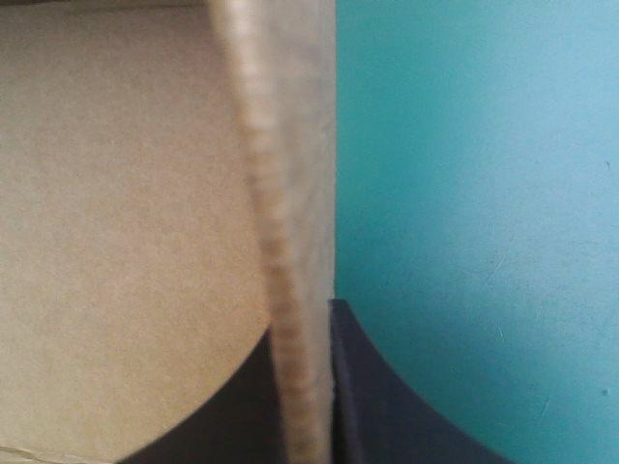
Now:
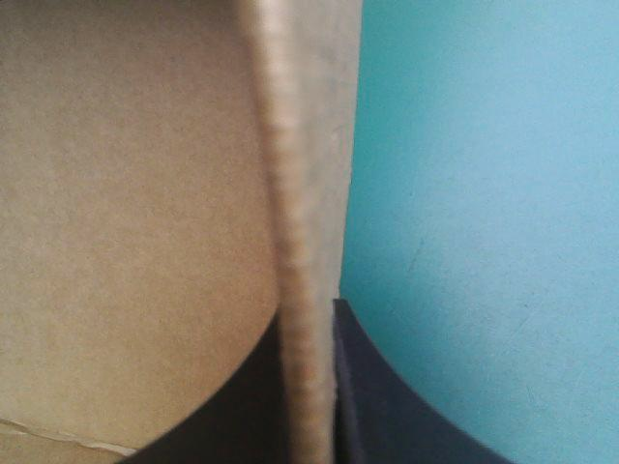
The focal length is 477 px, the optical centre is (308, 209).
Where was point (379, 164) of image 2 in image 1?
[367, 164]
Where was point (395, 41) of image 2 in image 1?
[372, 64]
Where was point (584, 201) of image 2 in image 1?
[530, 167]
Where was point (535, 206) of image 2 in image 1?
[491, 177]
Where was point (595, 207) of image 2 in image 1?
[539, 170]
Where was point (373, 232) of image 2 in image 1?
[367, 218]
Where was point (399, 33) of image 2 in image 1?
[376, 57]
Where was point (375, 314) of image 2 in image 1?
[374, 282]
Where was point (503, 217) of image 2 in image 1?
[467, 190]
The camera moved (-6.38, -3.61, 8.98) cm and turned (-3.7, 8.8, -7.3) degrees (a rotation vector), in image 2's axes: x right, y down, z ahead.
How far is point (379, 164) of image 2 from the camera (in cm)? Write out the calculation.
In image 1: (367, 164)
Lens distortion: small
With the camera's turn undone = (367, 164) rotated by (3.7, -8.8, 7.3) degrees = (301, 136)
Parallax in x = 301 - 379 = -78 px
Pixels from centre = 301 - 308 = -7 px
Depth = (focal length * move right - pixels from centre * move ahead) / parallax = (477 * (-6.38) - (-7) * 8.98) / (-78) = (-3043.26 - (-62.86)) / (-78) = -2980.4 / (-78) = 38.2 cm
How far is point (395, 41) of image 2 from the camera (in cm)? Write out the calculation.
In image 1: (372, 64)
Lens distortion: small
With the camera's turn undone = (372, 64) rotated by (3.7, -8.8, 7.3) degrees = (319, 36)
Parallax in x = 319 - 395 = -76 px
Pixels from centre = 319 - 308 = 11 px
Depth = (focal length * move right - pixels from centre * move ahead) / parallax = (477 * (-6.38) - 11 * 8.98) / (-76) = (-3043.26 - 98.78) / (-76) = -3142.04 / (-76) = 41.3 cm
